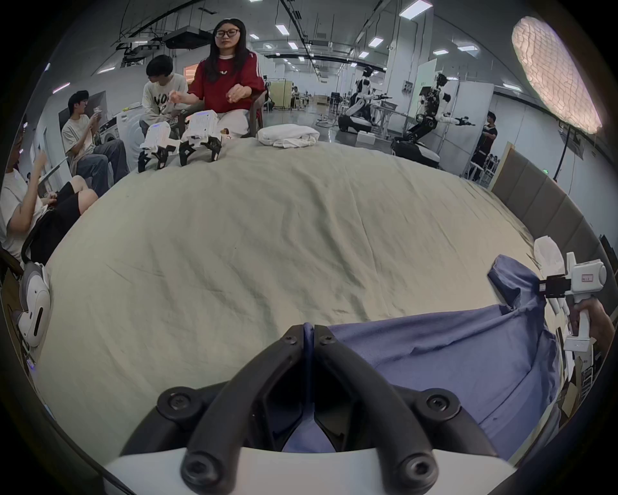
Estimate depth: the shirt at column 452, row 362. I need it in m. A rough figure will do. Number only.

0.15

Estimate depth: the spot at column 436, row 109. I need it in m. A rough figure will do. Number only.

1.52

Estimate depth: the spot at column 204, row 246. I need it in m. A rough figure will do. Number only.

0.26

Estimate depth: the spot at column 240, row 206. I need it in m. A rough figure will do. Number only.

0.34

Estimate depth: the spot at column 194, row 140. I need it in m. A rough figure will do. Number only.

0.49

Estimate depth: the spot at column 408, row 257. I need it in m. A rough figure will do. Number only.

0.29

